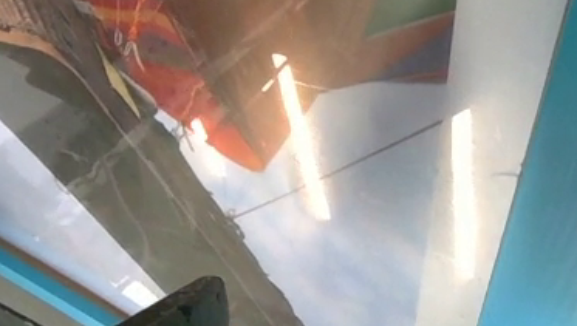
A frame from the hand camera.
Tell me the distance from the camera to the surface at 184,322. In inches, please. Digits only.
4.9

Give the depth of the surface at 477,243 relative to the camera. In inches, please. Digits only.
5.6

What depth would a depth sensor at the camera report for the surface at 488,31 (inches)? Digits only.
4.1

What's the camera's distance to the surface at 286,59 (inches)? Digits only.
5.5

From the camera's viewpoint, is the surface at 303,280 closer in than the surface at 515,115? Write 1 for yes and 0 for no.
0

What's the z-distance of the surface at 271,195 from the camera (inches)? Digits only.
7.1

